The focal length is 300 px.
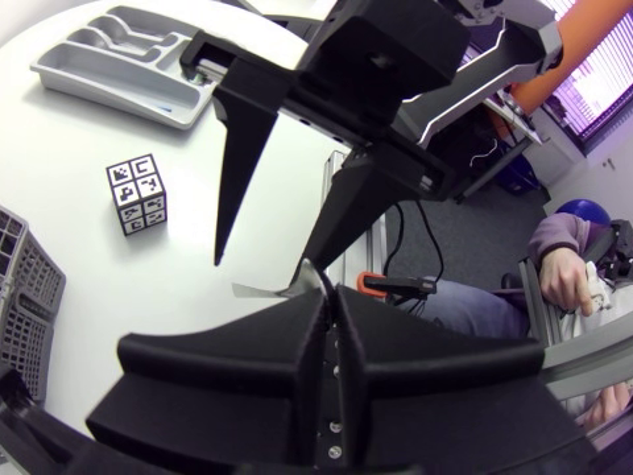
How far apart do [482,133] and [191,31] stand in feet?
4.95

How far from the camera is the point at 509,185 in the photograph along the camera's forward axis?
2.25m

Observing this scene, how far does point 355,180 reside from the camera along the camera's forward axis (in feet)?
0.45

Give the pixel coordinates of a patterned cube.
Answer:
(135, 193)

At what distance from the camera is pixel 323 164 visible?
1.604 feet

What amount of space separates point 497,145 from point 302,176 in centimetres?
152.7

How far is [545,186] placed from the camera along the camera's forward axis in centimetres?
278.3

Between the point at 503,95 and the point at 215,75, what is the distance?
191.3 cm

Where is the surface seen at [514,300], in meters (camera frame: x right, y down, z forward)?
(0.530, 0.180, 0.666)

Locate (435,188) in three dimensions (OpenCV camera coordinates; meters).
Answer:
(0.068, -0.028, 0.160)

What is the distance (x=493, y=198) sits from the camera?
6.887ft

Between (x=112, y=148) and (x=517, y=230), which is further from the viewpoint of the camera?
(x=517, y=230)

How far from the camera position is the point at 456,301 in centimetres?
60.4

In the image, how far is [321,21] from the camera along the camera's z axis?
32.81 inches

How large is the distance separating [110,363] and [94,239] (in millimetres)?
144

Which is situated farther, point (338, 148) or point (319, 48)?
point (338, 148)

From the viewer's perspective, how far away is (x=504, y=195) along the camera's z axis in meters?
2.23

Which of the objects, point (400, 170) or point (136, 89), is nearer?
point (400, 170)
